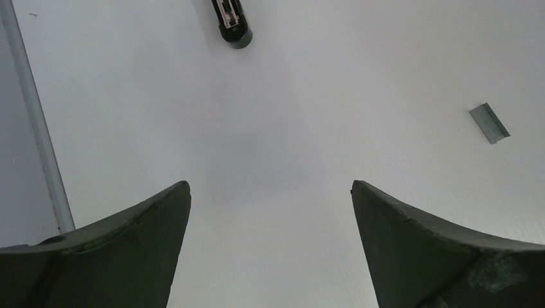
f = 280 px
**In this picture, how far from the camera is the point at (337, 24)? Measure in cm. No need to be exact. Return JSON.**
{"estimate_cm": 27}

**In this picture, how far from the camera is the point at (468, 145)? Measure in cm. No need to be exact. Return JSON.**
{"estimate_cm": 24}

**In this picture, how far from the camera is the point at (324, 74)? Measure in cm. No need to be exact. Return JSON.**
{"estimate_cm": 27}

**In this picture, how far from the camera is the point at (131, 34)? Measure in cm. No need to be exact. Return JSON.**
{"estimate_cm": 31}

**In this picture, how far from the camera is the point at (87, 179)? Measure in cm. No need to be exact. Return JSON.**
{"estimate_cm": 30}

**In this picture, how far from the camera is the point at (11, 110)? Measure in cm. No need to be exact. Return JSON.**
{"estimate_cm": 34}

